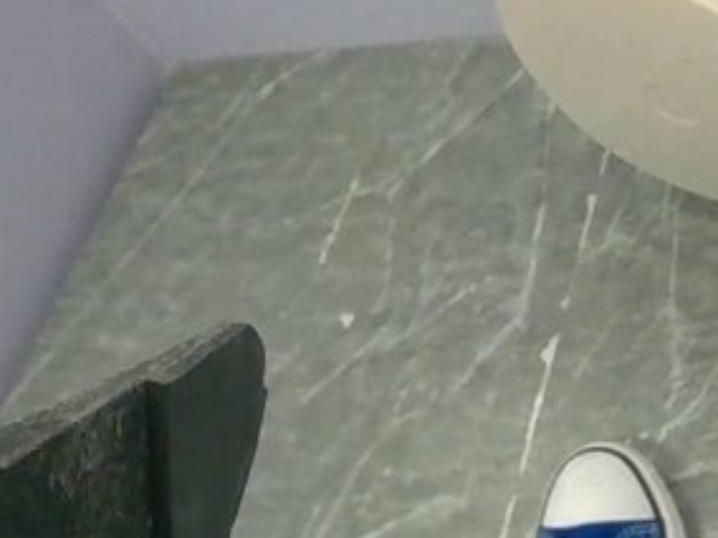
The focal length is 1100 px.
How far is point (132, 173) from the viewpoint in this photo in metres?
1.094

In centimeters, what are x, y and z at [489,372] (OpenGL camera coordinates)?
(9.1, -7.1, -75.8)

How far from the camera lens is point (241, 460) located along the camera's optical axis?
0.154 m

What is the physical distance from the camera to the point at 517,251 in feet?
2.614

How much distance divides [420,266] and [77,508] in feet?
2.409

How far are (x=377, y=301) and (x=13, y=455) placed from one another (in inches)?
29.15

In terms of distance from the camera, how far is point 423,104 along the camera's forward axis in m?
0.928

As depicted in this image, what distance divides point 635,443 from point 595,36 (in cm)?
25.4

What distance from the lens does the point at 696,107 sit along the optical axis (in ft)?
1.962

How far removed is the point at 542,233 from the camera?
2.604 feet

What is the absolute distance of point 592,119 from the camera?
70.4cm

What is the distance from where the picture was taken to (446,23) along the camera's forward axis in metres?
0.945

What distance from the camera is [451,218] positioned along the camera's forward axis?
33.44 inches

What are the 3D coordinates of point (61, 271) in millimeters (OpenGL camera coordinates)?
(-260, 0, -1088)

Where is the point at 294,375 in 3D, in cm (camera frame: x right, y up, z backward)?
(-4.3, -7.8, -85.6)
